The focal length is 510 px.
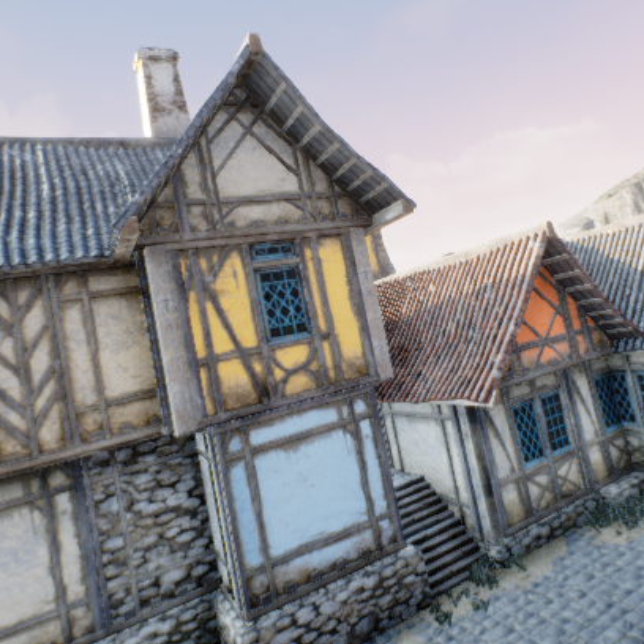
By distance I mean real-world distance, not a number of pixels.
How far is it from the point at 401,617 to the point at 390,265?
2155 centimetres

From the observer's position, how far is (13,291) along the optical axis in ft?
26.6

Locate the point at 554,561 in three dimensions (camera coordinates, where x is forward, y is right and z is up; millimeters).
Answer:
(9646, 4438, -4497)

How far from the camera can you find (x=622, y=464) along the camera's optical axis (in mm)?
11800

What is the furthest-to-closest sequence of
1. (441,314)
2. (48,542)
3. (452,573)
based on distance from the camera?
(441,314) → (452,573) → (48,542)

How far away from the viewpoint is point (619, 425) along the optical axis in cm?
1191

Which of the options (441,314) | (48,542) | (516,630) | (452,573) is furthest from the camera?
(441,314)

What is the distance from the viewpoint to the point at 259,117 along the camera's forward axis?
909 centimetres

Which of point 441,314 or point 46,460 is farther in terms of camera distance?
point 441,314

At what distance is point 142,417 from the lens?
28.7 feet

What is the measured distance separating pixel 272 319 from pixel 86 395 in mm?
3170

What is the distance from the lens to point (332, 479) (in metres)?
8.97

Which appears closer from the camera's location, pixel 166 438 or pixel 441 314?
pixel 166 438

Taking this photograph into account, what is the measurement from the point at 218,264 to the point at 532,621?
7622mm

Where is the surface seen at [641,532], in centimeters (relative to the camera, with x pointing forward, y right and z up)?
(989, 633, -412)

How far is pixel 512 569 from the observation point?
9.73 meters

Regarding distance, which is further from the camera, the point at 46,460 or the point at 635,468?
the point at 635,468

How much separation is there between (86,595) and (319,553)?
3782mm

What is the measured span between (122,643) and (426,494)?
20.5 feet

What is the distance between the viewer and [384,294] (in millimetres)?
14955

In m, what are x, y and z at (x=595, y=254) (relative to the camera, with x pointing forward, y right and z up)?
(13.31, 7.53, 1.87)

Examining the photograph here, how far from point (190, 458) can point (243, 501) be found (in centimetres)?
173

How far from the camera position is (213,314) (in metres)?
8.49
